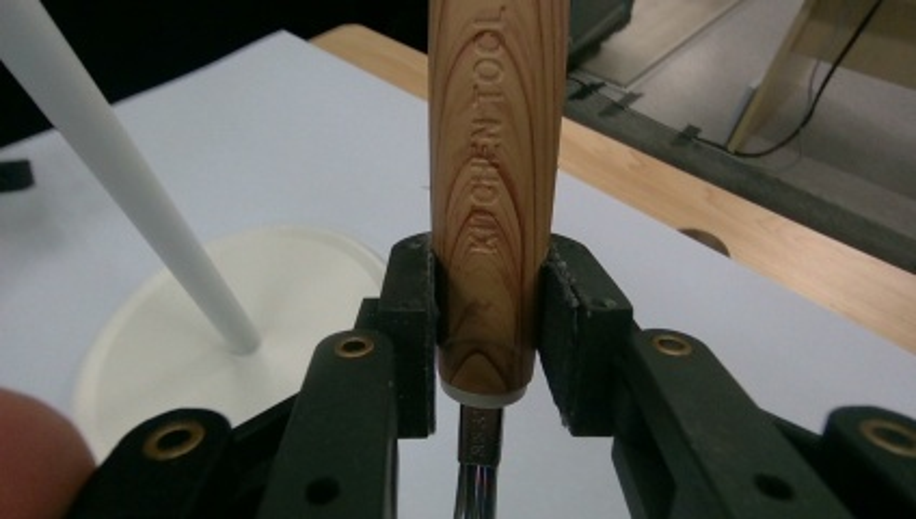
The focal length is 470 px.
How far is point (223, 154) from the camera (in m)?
0.456
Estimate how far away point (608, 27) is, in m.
1.898
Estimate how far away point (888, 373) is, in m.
0.290
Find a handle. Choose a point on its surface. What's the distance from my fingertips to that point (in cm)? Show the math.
Where the fingertips would meet: pixel (494, 286), depth ≈ 11.2 cm
Handle: pixel (497, 204), depth ≈ 8.4 cm
Forward = object depth - fingertip depth = 8.4 - 11.2 = -2.8 cm
Right of the fingertips ≈ -0.2 cm
Down from the fingertips ≈ -1.6 cm
Total distance = √(forward² + right² + down²) = √((-2.8)² + (-0.2)² + (-1.6)²) = 3.2 cm
